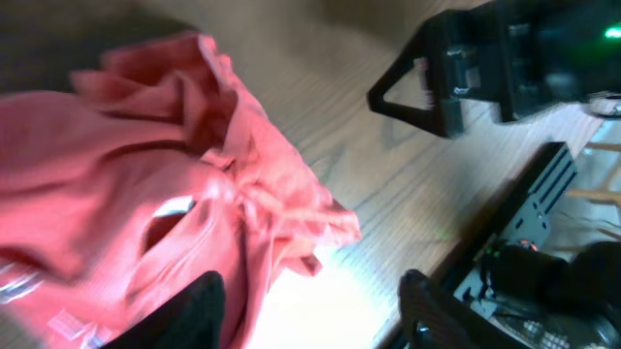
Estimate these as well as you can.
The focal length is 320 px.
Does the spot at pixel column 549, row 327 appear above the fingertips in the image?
No

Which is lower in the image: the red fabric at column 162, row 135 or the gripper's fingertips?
The gripper's fingertips

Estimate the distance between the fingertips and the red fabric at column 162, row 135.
Approx. 11.6cm

